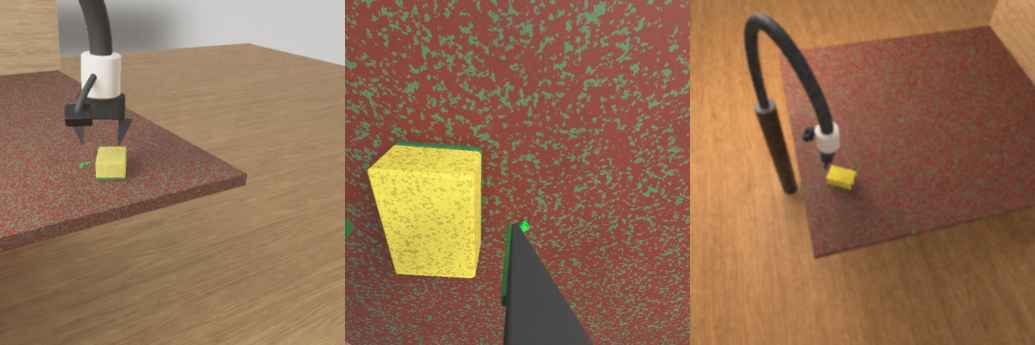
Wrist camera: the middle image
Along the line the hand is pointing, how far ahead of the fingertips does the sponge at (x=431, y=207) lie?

About 1.5 in.

